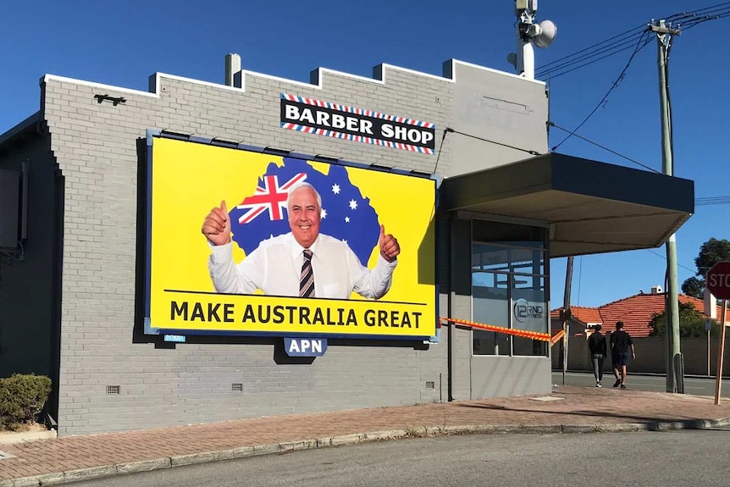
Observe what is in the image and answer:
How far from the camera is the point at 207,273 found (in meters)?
13.7

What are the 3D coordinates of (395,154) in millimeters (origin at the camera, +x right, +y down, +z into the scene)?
(606, -1743, 16250)

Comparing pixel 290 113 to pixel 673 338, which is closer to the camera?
pixel 290 113

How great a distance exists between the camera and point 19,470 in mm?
9797

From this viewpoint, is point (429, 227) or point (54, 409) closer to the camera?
point (54, 409)

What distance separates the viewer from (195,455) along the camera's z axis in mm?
10461

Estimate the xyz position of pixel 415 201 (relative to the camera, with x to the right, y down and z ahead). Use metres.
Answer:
(0.99, -0.82, 16.31)

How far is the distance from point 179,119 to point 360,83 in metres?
3.79

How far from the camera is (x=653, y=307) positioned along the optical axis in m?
52.7

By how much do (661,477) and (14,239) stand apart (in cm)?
1096

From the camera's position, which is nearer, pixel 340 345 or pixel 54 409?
pixel 54 409

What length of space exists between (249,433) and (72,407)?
2.70 meters

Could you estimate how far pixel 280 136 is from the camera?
14844 millimetres

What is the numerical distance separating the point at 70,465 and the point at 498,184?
885 cm

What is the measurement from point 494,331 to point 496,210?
2.51m

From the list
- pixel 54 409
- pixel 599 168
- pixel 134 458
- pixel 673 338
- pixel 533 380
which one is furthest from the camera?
pixel 673 338

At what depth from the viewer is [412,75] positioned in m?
16.5

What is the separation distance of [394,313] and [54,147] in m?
6.74

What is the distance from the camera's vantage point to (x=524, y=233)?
1792 cm

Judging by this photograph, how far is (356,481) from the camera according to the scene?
870 centimetres

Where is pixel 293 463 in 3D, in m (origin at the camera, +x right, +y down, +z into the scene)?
(-0.87, 2.68, 10.09)

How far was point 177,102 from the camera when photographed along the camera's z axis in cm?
1374

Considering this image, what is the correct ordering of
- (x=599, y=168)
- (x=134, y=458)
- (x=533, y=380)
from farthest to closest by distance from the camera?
(x=533, y=380) → (x=599, y=168) → (x=134, y=458)
